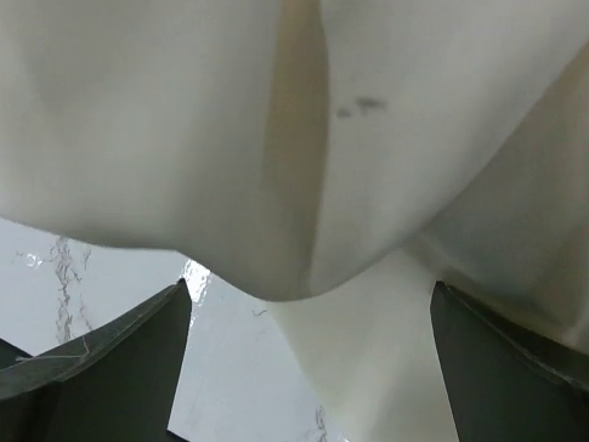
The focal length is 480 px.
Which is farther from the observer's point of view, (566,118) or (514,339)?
(566,118)

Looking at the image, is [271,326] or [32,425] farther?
[271,326]

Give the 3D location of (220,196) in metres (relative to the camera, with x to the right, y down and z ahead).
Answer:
(-0.023, -0.008, 0.152)

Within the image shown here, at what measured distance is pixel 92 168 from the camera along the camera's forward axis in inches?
6.01

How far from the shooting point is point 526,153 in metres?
0.13

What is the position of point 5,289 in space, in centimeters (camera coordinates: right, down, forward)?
(-15.2, 3.6, 25.4)

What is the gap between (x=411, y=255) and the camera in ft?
0.52

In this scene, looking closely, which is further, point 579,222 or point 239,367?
point 239,367

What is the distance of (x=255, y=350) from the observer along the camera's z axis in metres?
0.23

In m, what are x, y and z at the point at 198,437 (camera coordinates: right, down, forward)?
(-0.048, 0.109, 0.237)

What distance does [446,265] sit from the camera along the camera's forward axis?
15.1 centimetres

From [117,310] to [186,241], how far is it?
0.363 ft

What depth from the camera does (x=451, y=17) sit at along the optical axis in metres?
0.12

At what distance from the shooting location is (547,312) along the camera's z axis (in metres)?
0.14

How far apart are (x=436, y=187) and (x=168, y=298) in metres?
0.08

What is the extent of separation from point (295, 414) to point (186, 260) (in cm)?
9.2

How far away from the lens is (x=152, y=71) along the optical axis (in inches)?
5.88

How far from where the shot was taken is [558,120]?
0.13m

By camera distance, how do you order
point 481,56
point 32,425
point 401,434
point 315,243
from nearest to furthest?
point 32,425 < point 481,56 < point 315,243 < point 401,434

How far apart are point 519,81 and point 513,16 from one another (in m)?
0.02

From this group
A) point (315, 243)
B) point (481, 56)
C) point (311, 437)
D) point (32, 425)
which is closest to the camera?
point (32, 425)

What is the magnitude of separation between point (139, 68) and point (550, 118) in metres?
0.12
